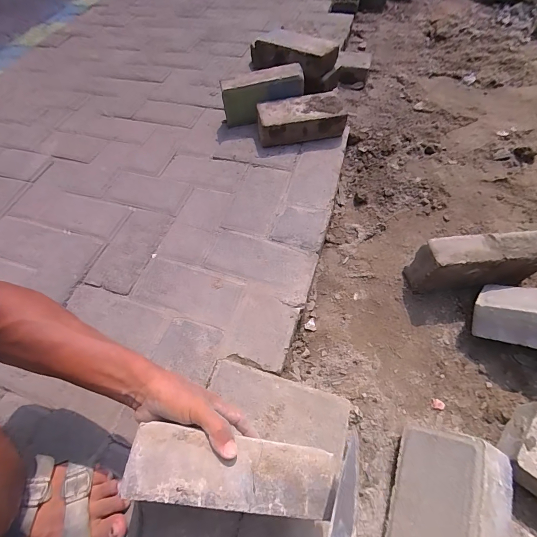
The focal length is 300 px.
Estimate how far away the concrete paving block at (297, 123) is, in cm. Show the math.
Edges: (257, 127), (347, 112)
Actual span ≈ 23.0 cm
Span in the image = √((347 - 257)² + (127 - 112)²) = 91 px
Distance = focal length × actual span / span in the image = 300 × 23.0 / 91 = 75.8 cm
